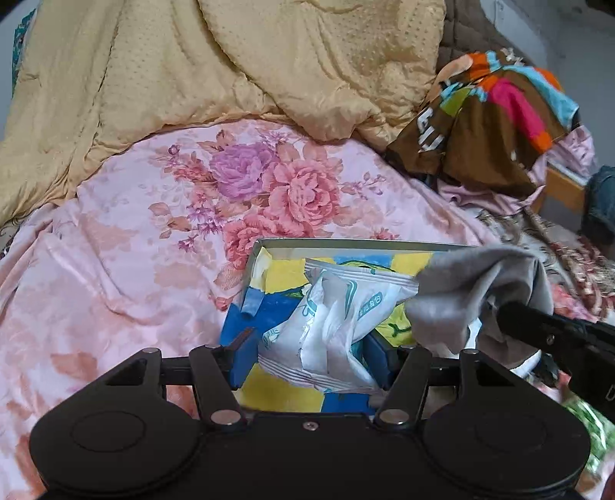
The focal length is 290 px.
<question>Seen from the camera, which is farther off, the shallow box at column 256, row 265 or the brown multicoloured garment at column 492, row 115?</question>
<answer>brown multicoloured garment</answer>
<question>Who is nearer to the camera, the pink floral bedspread at column 127, row 246 or the heaped tan quilt at column 231, row 62?</question>
<answer>pink floral bedspread</answer>
<question>Are the camera and the surface at column 456, row 94 separated by more than 1000 mm? Answer yes or no.</question>
<answer>No.</answer>
<question>Out of the surface at column 441, row 249 and the surface at column 530, row 317, which one is the farther away?</question>
<answer>surface at column 441, row 249</answer>
<question>Find the distance between the pink floral bedspread at column 127, row 246 and the surface at column 456, row 94. In millimetres, please. Leave out the unit.</question>
<answer>694</answer>
<question>Depth reading at the surface at column 492, row 251? In millimetres, please. Leave out the unit.</question>
<answer>137</answer>
